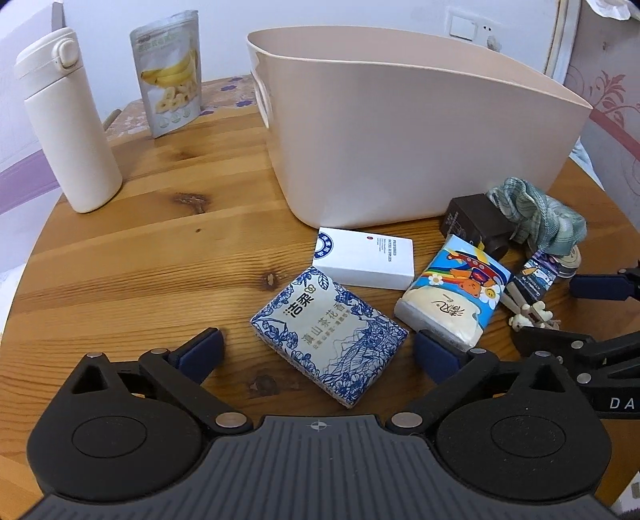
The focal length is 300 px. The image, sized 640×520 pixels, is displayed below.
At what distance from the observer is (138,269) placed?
0.608ft

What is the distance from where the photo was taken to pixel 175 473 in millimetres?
41

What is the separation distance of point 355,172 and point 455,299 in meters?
0.09

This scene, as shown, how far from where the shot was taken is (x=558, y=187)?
269 mm

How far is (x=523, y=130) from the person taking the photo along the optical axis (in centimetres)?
14.9

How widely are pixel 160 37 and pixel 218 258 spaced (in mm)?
285

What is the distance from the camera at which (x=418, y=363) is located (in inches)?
5.24

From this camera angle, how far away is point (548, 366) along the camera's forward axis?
0.07m

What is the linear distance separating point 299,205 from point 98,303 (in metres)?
0.16

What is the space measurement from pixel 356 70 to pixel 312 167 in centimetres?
6.0

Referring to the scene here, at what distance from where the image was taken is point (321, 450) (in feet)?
0.17

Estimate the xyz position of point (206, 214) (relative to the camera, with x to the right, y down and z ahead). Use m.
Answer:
(-0.088, -0.037, 0.220)

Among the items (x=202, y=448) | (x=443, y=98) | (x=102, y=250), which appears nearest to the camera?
(x=202, y=448)

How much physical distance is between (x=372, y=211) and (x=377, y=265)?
0.04m

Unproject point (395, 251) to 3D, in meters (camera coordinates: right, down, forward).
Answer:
(0.046, -0.007, 0.177)

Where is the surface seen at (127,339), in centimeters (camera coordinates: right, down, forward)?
(-11.8, 4.7, 15.2)

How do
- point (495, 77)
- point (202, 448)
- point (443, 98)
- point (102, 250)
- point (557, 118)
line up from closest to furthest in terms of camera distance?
point (202, 448) < point (443, 98) < point (557, 118) < point (102, 250) < point (495, 77)

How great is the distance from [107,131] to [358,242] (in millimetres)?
455

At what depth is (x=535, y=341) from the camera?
0.13 meters

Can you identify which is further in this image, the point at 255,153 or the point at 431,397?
the point at 255,153

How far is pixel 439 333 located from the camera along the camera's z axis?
0.458ft

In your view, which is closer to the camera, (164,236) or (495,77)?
(164,236)
